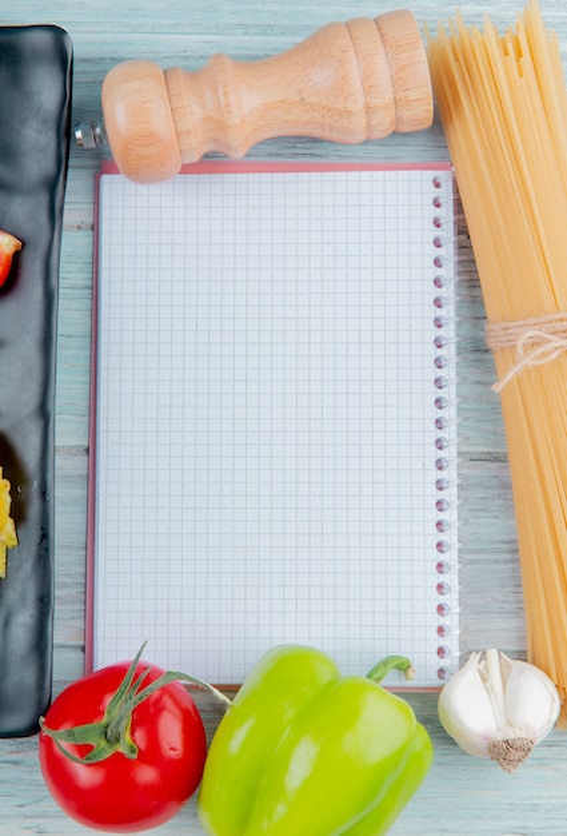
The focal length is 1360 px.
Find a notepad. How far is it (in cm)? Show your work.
Position in the image: (275, 418)
Edges: (243, 679), (279, 166)
Size in the image = sqrt((279 - 243)^2 + (679 - 166)^2) = 514 px
Physical size ≈ 21.0 cm
Distance from the camera = focal length * physical size / size in the image = 1360 * 21.0 / 514 = 55.6 cm
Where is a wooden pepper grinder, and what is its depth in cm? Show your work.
Position in the image: (270, 98)
Edges: (107, 130), (427, 66)
Size in the image = sqrt((427 - 107)^2 + (130 - 66)^2) = 326 px
Physical size ≈ 12.6 cm
Distance from the camera = focal length * physical size / size in the image = 1360 * 12.6 / 326 = 52.6 cm
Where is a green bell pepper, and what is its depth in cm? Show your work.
Position in the image: (312, 752)
Edges: (203, 779), (422, 728)
Size in the image = sqrt((422 - 203)^2 + (779 - 728)^2) = 225 px
Physical size ≈ 8.3 cm
Distance from the camera = focal length * physical size / size in the image = 1360 * 8.3 / 225 = 50.2 cm
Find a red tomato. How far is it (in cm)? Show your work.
Position in the image: (120, 773)
Edges: (51, 792), (199, 715)
Size in the image = sqrt((199 - 51)^2 + (792 - 715)^2) = 167 px
Physical size ≈ 6.2 cm
Distance from the camera = focal length * physical size / size in the image = 1360 * 6.2 / 167 = 50.5 cm
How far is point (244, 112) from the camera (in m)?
0.528
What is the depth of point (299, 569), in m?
0.552
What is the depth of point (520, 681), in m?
0.528
